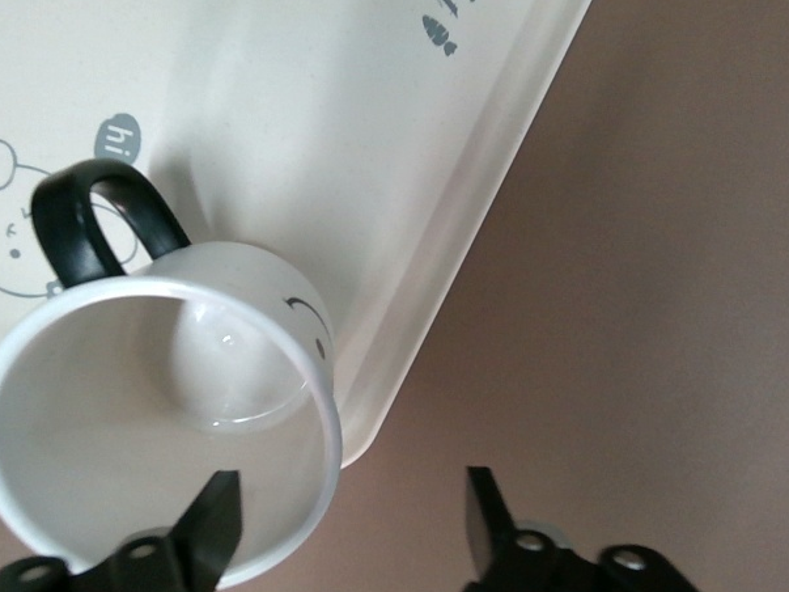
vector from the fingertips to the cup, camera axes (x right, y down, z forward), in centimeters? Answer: -8.4, -2.9, 5.0
